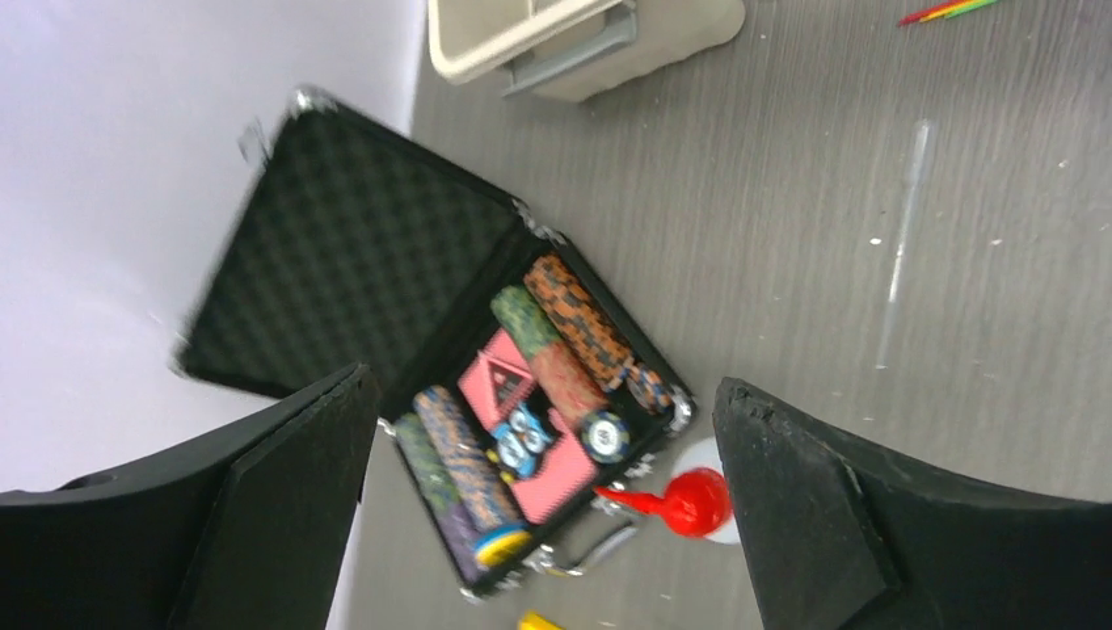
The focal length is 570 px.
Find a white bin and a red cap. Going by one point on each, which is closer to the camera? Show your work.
White bin: pixel (569, 46), depth ≈ 36.9 cm
Red cap: pixel (693, 508), depth ≈ 28.1 cm
Depths: 28.1 < 36.9
Answer: red cap
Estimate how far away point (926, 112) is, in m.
0.350
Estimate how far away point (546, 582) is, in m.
0.519
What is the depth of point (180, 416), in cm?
55.6
